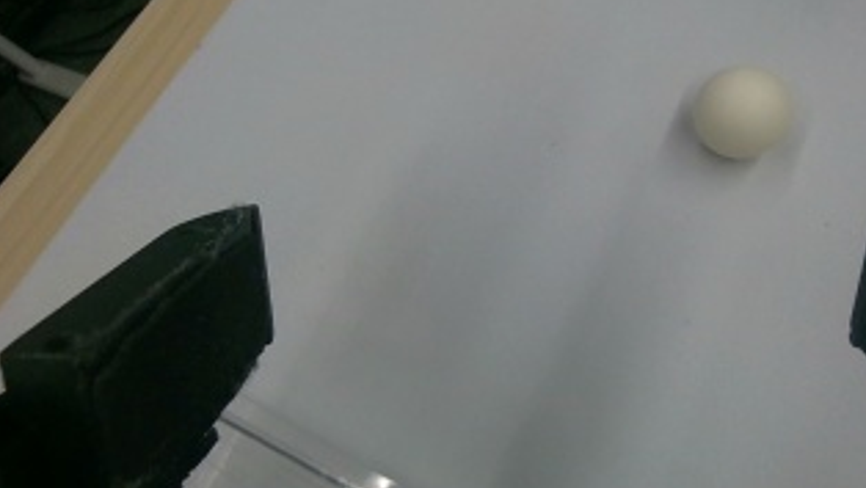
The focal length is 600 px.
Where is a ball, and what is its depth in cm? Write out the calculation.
Location: (743, 111)
Edge pixels: (693, 114), (790, 114)
Size in the image = 790 - 693 = 97 px
Physical size ≈ 3.9 cm
Distance from the camera = focal length · physical size / size in the image = 600 · 3.9 / 97 = 24.1 cm
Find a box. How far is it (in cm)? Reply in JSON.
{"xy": [296, 478], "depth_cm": 25.3}
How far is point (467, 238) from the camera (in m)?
0.29
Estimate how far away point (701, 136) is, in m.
0.26
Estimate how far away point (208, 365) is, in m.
0.07
